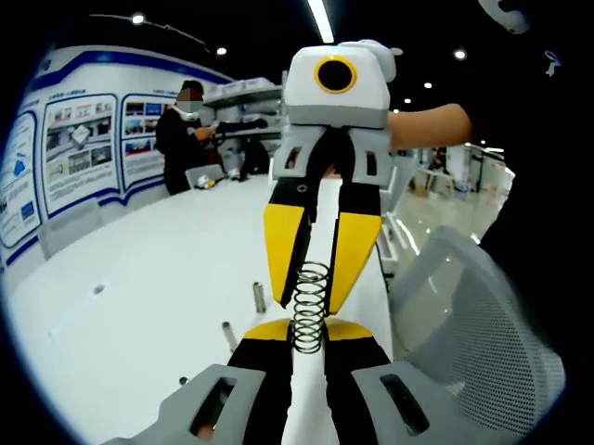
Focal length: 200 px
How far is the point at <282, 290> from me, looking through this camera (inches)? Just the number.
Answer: 3.2
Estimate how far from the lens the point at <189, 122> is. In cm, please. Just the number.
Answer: 129.9
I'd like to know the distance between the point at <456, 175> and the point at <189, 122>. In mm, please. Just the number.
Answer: 6336
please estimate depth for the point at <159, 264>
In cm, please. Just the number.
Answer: 39.0
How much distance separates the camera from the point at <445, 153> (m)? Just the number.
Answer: 4.527
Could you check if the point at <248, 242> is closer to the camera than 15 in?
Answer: no
